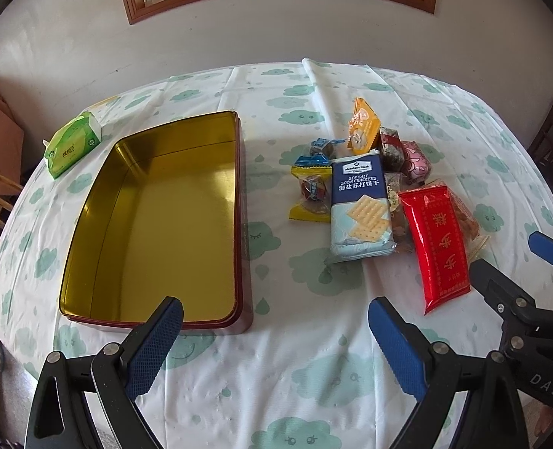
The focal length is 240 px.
In three-dimensional space, how far apart are the bench at (277, 393) and pixel (444, 177)? Reply in plain English. -> Just about 12.2 inches.
How far away does pixel (250, 67) sit from the point where this was shot? Reply in plain English. -> The depth is 18.5 inches.
Tell me the distance from the camera to the bench at (277, 393). Reply in plain English. -> It's roughly 5.6 inches from the lens.
Depth reading at pixel (418, 208)? Reply in plain English. -> Depth: 6.8 inches.
Estimate the camera's range to pixel (343, 395). Reply in plain English. -> 5.4 inches or so.
Let me know the depth of the soda cracker pack at (360, 210). Reply in plain English. -> It's 7.5 inches away.
